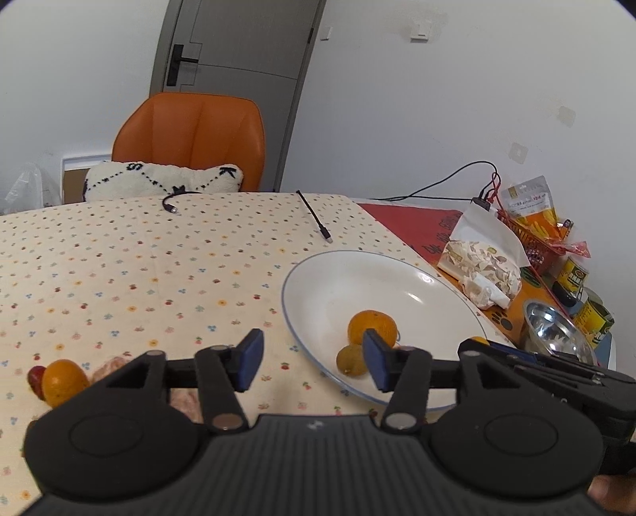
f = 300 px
Prompt: I'd like the distance from the camera to the white plate at (338, 278).
Response: Its depth is about 32.0 centimetres.

Prompt: The small yellow-green fruit at (351, 359) to the orange chair at (191, 139), how far?
Response: 83.9 centimetres

Prompt: How far is it from the surface at (367, 112) over to the white plate at (338, 278)?
Response: Roughly 112.1 centimetres in a straight line.

Prompt: When you look at this picture and think about how far things are from the camera, which would you say is nearer, the small yellow-green fruit at (351, 359) or the orange chair at (191, 139)?
Response: That's the small yellow-green fruit.

Prompt: Please report the distance between the lens and the surface at (119, 201).
Response: Depth: 39.5 centimetres.

Prompt: What's the depth to the surface at (121, 251)?
Response: Estimated at 29.7 centimetres.

Prompt: What distance separates the surface at (554, 170) from the surface at (345, 167)?
Response: Best guess: 95.1 centimetres.

Prompt: Estimate how far from the lens the surface at (338, 62) is.
Response: Depth: 127.5 centimetres.

